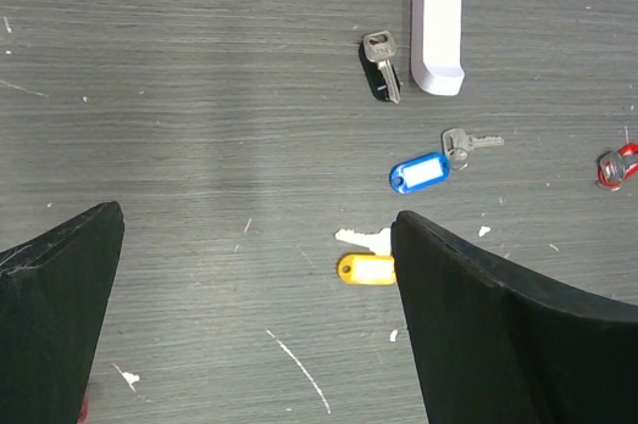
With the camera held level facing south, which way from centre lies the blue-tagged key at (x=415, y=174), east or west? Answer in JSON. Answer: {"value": "west"}
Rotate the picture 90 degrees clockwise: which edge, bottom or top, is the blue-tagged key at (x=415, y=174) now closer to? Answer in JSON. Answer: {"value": "bottom"}
